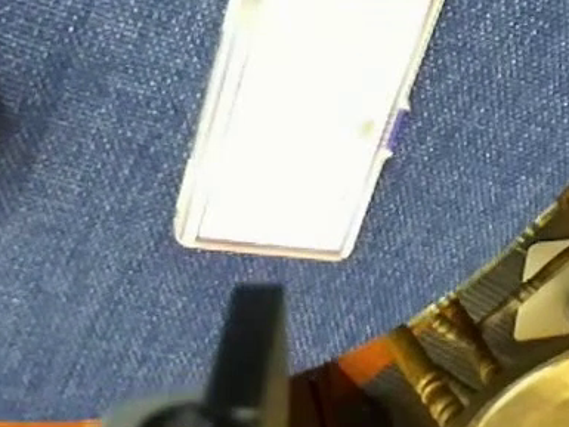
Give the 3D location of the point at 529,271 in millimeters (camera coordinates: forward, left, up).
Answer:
(1543, -355, -83)

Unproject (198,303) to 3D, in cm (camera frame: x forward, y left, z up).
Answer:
(61.1, 4.7, -5.0)

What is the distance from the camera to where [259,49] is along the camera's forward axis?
0.501m

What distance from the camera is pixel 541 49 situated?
21.71 inches

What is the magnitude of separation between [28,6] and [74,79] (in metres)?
0.041

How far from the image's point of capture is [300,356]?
2.141 ft

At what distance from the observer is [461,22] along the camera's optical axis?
53.4 centimetres

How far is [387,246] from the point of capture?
0.613 metres

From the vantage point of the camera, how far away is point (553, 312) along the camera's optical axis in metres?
1.545

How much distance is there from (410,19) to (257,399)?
399 millimetres

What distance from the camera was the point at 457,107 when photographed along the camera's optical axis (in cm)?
56.4

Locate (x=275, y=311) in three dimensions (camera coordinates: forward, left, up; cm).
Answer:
(14.6, 0.1, -1.3)

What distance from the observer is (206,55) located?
51.8 centimetres

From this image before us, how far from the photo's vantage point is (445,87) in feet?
1.822
